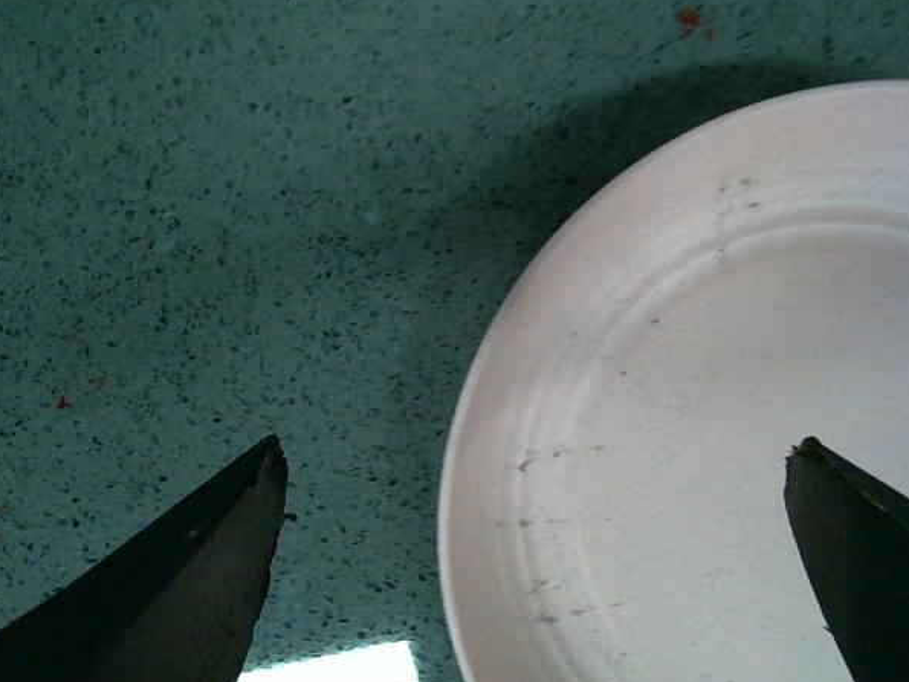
Prompt: Looking at this frame, how far are the fingertips from the cream plate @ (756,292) (centimetres)?
Response: 11.2 cm

